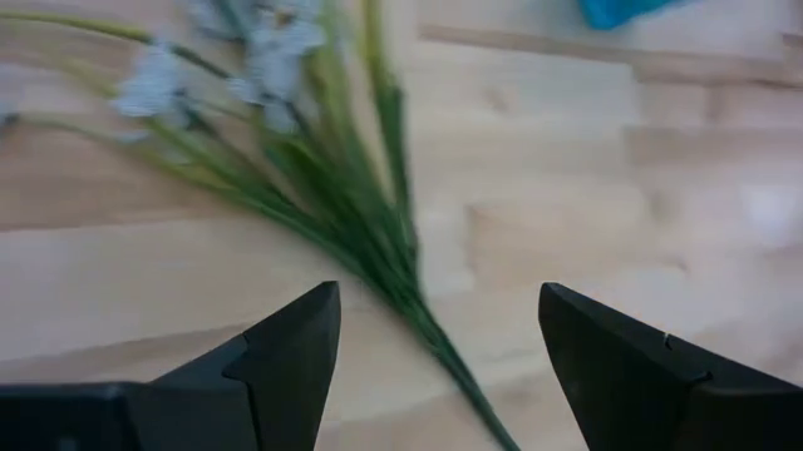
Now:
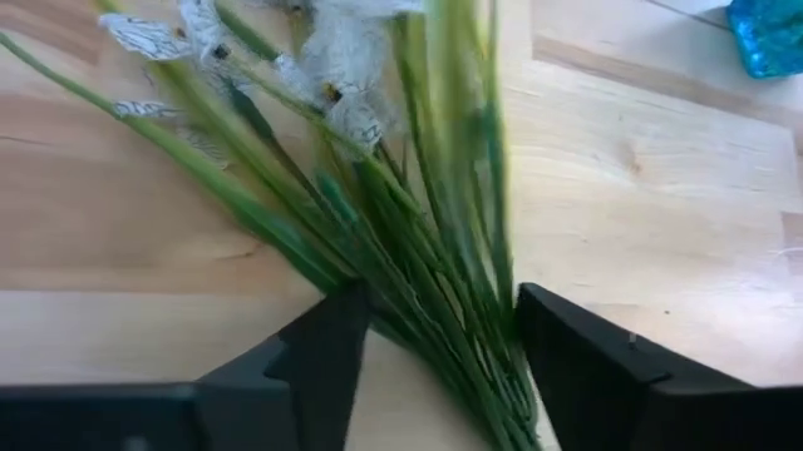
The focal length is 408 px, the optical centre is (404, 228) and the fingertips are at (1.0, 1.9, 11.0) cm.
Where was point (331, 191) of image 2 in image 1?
[278, 157]
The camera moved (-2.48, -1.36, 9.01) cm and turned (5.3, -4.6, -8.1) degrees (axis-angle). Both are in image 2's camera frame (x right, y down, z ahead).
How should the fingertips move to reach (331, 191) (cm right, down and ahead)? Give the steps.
Match in image 1: (278, 157)
Lens distortion: small
Without the rotation = (278, 157) rotated by (-5.3, 4.6, 8.1) degrees = (323, 182)
Disparity in y = 182 - 191 = -9 px, too small to triangulate
Estimated depth ~ 10.8 cm
Right of the camera = (x - centre x) * depth / focal length = (331 - 404) * 10.8 / 408 = -1.9 cm
Down from the camera = (y - centre y) * depth / focal length = (191 - 228) * 10.8 / 408 = -1.0 cm
Offset = (right, down, depth) - fingertips = (-1.9, -1.0, 10.8) - (1.0, 1.9, 11.0) = (-2.9, -2.9, -0.2) cm
Between the fingers? no
